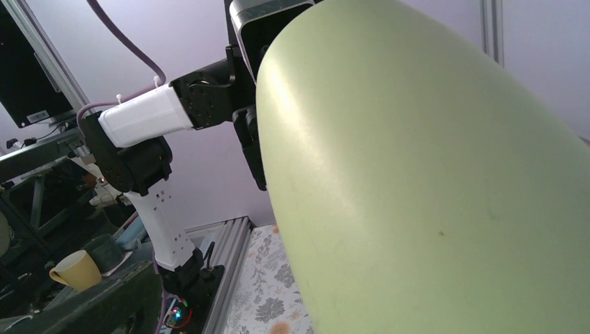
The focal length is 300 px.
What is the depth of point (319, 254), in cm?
6.8
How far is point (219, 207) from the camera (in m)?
0.95
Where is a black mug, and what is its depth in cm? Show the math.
Pixel: (103, 250)
Edge pixels: (94, 238), (115, 266)
Apparent size = sqrt((115 - 94)**2 + (266 - 238)**2) = 35 px
Real size ~ 10.8 cm
Depth = focal length * real size / apparent size = 300 * 10.8 / 35 = 92.6 cm
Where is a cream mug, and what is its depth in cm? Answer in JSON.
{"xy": [74, 273], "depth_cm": 81.0}
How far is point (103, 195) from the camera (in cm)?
143.9
